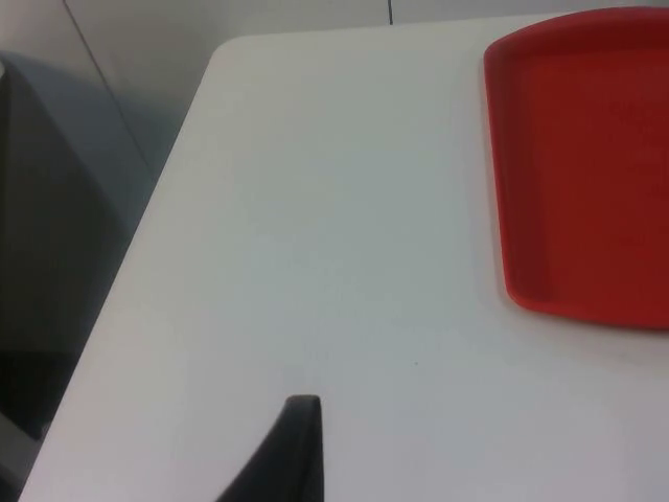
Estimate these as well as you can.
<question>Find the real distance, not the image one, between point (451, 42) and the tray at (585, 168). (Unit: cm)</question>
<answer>Around 24.1 centimetres</answer>
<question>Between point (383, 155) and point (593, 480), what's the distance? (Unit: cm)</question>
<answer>Around 33.3 centimetres</answer>
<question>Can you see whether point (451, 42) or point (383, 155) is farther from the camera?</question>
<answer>Point (451, 42)</answer>
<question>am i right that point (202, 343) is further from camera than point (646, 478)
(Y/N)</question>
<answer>Y</answer>
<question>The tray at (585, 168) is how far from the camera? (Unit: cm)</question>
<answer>Around 54.9 centimetres</answer>
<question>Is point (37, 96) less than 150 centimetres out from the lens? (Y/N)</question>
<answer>Y</answer>
